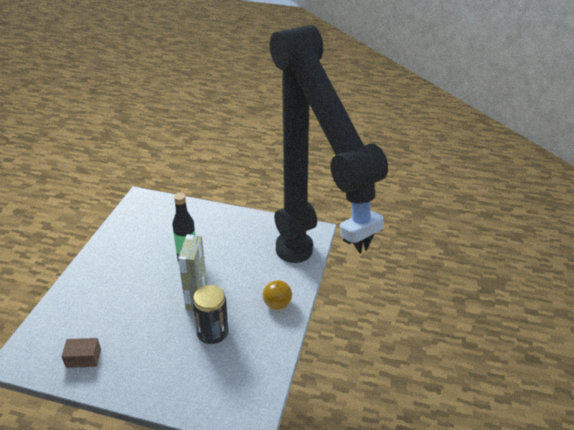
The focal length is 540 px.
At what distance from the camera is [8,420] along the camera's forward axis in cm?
191.3

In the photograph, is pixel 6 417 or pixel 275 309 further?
pixel 6 417

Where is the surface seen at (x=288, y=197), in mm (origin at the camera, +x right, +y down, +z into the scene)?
(5, -47, 1440)

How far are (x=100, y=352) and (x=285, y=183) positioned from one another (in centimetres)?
62.6

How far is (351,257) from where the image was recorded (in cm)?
259.7

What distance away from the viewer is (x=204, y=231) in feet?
5.41

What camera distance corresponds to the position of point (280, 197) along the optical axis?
2.95 metres

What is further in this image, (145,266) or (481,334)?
(481,334)

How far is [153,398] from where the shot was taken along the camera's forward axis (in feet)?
3.98

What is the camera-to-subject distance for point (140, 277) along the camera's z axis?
149.6 cm

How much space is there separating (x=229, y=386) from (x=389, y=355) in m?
1.09

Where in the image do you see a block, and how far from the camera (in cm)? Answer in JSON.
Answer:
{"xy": [81, 352], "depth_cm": 124.8}

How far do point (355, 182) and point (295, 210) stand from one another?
0.37 m

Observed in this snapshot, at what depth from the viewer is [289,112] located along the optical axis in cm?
128.8

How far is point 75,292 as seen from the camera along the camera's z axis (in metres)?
1.45

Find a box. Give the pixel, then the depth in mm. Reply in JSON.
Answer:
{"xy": [191, 268], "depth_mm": 1305}

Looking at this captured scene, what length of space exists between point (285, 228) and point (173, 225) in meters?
0.31

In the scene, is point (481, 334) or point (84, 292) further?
point (481, 334)

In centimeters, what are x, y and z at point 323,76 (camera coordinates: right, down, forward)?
(7.9, -30.5, 117.6)

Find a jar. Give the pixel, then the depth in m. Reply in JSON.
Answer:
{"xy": [210, 314], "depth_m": 1.252}
